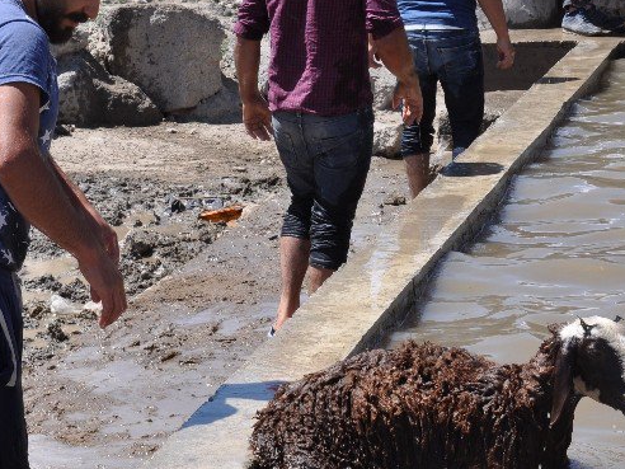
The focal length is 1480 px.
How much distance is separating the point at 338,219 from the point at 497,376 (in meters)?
1.73

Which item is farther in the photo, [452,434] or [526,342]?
[526,342]

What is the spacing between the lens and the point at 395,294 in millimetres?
5581

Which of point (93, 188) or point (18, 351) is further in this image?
point (93, 188)

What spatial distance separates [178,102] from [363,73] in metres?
6.69

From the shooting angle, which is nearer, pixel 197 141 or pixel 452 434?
pixel 452 434

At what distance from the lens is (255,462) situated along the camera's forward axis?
4.25 metres

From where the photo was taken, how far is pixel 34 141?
335 cm

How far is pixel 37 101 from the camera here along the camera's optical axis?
11.1 feet

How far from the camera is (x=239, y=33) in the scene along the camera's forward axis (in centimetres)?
600

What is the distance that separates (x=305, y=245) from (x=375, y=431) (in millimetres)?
1813

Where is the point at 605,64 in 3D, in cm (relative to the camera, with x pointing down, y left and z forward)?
(-125, -215, 1109)

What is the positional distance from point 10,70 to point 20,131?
0.15 m

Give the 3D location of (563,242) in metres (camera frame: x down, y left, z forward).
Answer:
(0.03, -1.13, 6.83)

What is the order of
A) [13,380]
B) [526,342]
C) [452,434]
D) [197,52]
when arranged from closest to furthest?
[13,380]
[452,434]
[526,342]
[197,52]

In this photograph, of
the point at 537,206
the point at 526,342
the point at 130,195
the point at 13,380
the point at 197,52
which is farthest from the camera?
the point at 197,52

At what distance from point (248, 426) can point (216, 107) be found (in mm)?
8177

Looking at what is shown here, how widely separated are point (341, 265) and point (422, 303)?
0.38 meters

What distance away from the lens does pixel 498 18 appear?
756 centimetres

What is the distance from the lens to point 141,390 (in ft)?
21.0

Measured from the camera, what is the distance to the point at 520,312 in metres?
5.85

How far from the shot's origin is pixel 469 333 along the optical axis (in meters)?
5.59

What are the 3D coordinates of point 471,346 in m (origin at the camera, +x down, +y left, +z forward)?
(0.41, -0.58, 5.45)
